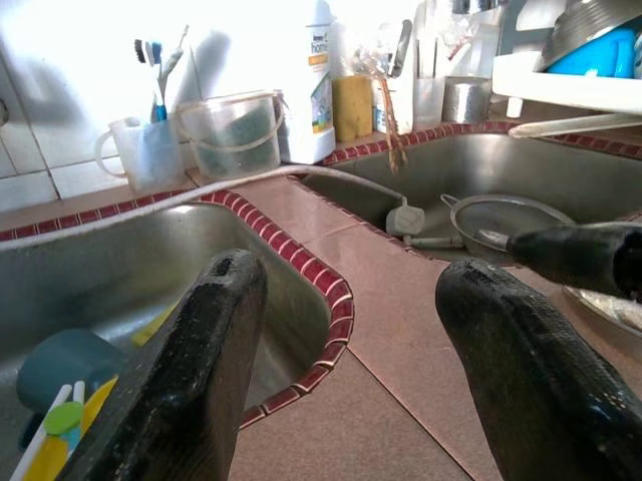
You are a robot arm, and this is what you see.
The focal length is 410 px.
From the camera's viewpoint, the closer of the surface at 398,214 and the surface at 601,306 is the surface at 601,306.
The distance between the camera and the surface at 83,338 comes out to 39.2cm.
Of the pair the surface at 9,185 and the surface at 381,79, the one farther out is the surface at 381,79.
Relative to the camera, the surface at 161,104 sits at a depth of 43.8cm.
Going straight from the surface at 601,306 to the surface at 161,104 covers 43.8cm.
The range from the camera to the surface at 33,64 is 42.2cm.
